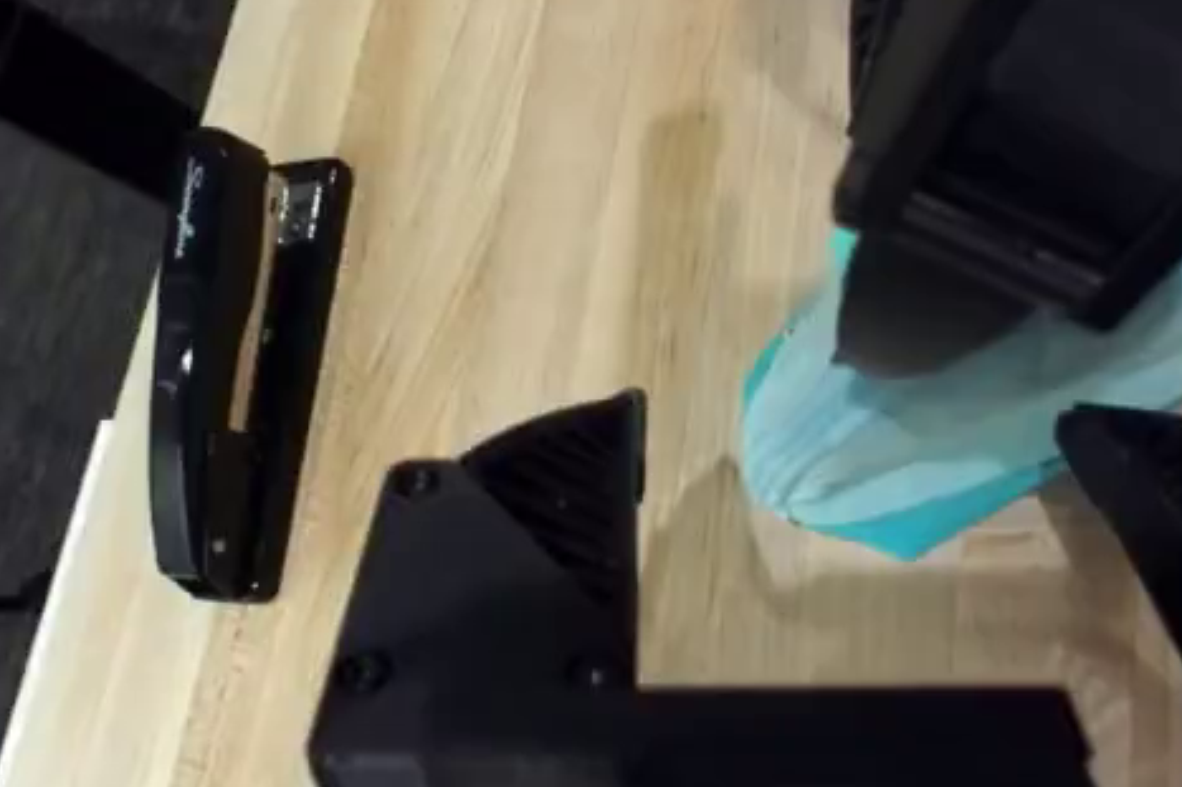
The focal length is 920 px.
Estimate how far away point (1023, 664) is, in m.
0.257
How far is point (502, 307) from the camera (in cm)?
35.4
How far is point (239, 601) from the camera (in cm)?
35.1
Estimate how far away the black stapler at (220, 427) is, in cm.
35.3
